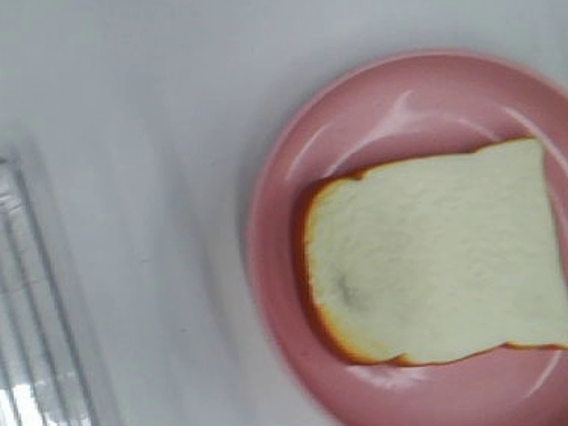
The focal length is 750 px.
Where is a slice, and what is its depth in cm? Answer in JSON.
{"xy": [429, 255], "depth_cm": 36.3}
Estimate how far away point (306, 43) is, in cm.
38.6
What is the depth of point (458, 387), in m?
0.383
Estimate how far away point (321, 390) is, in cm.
36.6
